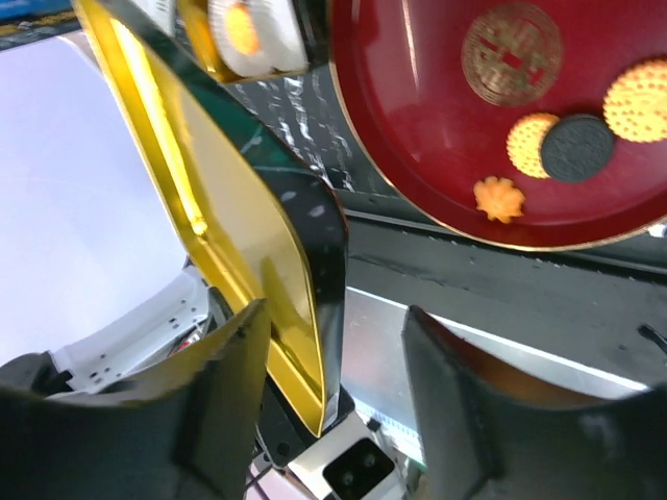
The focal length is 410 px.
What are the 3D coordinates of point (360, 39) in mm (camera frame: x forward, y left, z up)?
(357, -20, 190)

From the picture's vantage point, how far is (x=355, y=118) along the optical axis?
388 millimetres

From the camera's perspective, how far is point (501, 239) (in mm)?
360

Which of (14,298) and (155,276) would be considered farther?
(155,276)

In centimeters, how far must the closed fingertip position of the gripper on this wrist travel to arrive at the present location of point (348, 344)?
59.5

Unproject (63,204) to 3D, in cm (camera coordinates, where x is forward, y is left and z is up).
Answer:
(69.6, 47.3, 8.6)

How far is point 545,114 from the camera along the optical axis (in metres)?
0.295

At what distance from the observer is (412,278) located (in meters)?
0.503

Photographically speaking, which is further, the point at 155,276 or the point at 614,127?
the point at 155,276

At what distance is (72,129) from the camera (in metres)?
0.679

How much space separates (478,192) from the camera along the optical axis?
36.4cm

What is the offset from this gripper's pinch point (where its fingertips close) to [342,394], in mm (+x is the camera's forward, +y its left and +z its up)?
(121, -5, -73)

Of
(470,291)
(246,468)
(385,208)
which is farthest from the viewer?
(385,208)

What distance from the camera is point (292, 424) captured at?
0.262 metres

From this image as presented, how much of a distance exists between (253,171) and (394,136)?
323 mm

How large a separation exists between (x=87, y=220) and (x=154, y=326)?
34.8 centimetres

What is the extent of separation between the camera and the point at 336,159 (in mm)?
477

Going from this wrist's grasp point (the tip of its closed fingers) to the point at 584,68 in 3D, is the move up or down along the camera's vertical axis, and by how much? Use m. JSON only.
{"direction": "up", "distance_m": 0.142}

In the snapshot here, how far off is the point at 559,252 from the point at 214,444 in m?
0.362

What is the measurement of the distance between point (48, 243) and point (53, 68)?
28.5 cm

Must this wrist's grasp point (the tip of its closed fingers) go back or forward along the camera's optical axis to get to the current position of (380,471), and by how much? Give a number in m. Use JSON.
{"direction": "forward", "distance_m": 0.119}

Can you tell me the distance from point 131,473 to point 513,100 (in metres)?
0.330

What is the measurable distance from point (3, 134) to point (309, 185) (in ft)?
2.435

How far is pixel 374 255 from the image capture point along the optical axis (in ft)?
1.736

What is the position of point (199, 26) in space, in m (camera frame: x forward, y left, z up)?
(0.436, 0.149, 0.246)

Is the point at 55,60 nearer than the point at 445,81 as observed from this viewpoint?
No

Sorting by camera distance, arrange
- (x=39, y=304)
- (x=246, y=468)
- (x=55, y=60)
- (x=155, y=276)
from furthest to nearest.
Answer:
(x=155, y=276) > (x=39, y=304) > (x=55, y=60) > (x=246, y=468)
